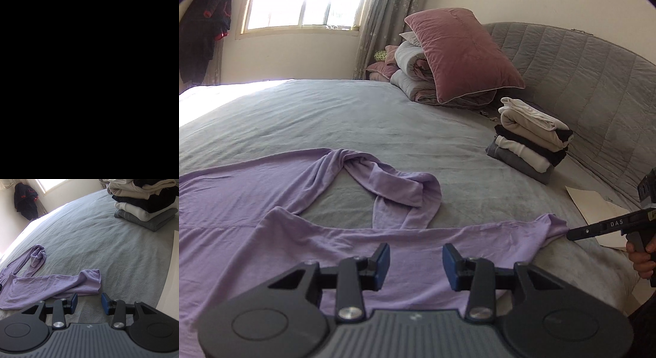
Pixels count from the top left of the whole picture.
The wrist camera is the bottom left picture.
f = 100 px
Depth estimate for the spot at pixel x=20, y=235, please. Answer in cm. 125.1 centimetres.
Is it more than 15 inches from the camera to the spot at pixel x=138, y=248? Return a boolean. False
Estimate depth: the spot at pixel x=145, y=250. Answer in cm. 19.3 centimetres.
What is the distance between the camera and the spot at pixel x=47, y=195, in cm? 200.2 centimetres.
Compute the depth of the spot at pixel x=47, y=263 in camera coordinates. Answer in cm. 32.2 centimetres.
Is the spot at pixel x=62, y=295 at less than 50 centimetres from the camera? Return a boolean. True
